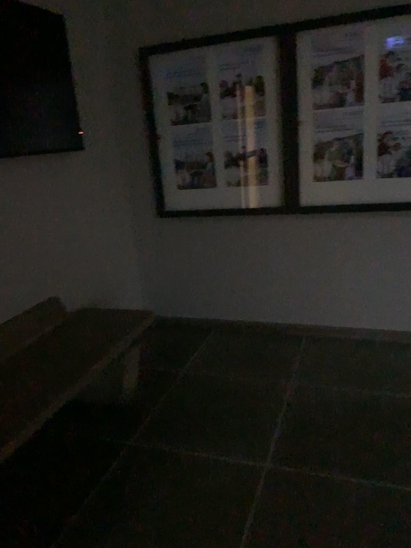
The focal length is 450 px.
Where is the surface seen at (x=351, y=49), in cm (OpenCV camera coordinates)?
(84, -126, 262)

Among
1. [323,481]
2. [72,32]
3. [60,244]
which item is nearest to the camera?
[323,481]

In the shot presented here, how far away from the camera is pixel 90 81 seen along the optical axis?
119 inches

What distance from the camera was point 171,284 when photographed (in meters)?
3.50

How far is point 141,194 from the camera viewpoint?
3.34 metres

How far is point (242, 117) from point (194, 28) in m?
0.65

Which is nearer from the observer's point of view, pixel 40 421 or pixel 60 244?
pixel 40 421

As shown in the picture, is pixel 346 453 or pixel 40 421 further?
pixel 346 453

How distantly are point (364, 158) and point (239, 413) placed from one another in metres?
1.67

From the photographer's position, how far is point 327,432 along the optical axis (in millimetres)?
2174

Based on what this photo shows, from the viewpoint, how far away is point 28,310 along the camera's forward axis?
2404 mm

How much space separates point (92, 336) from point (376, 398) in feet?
5.06

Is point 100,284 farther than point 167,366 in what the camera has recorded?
Yes

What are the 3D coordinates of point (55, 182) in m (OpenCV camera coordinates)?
(-0.87, -0.50, 2.66)

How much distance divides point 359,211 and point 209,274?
3.73 feet

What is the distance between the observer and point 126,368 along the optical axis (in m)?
2.91

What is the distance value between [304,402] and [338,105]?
68.8 inches

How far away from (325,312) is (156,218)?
4.59ft

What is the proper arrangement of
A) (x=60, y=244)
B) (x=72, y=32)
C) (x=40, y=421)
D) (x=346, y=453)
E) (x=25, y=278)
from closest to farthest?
(x=40, y=421)
(x=346, y=453)
(x=25, y=278)
(x=60, y=244)
(x=72, y=32)

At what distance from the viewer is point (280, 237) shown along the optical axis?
3094 millimetres

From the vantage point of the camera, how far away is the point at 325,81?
2.72m

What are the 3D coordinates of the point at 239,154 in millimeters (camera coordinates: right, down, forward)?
(234, -758, 3021)

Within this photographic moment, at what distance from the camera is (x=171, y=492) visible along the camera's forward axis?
6.21 feet
